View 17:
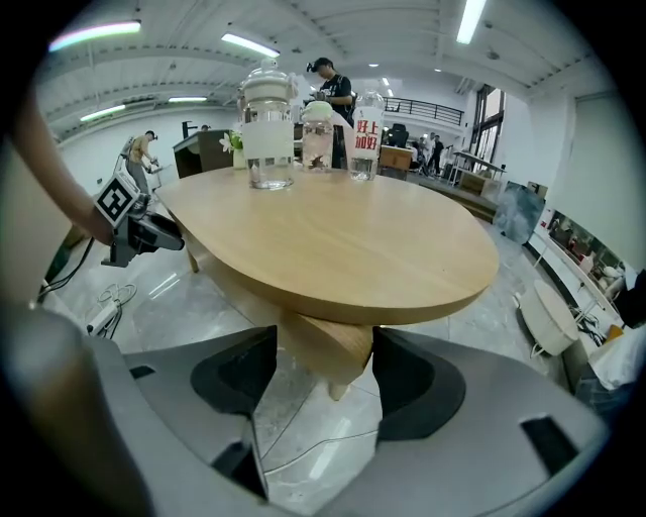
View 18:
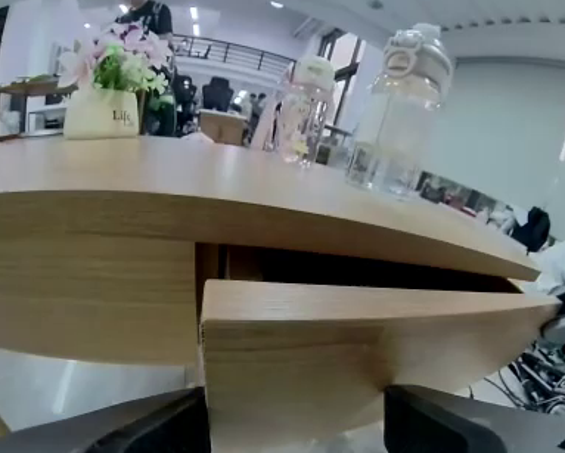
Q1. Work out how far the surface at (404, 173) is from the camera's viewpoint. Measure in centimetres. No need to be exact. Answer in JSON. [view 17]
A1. {"estimate_cm": 252}

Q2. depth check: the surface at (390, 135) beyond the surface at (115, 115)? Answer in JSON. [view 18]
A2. {"estimate": false}

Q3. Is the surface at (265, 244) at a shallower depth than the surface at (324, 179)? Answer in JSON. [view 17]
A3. {"estimate": true}

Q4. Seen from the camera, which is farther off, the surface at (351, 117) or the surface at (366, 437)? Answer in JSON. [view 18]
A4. {"estimate": "surface at (351, 117)"}

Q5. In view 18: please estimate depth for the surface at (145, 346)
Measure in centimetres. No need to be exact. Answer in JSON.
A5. {"estimate_cm": 12}

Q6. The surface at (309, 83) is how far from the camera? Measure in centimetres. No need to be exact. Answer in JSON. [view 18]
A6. {"estimate_cm": 35}

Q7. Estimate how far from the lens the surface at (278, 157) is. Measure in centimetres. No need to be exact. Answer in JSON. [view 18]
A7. {"estimate_cm": 38}

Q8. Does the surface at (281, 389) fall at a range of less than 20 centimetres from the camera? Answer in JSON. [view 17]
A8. {"estimate": false}

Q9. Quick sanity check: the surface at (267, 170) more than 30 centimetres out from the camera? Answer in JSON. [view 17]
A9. {"estimate": false}

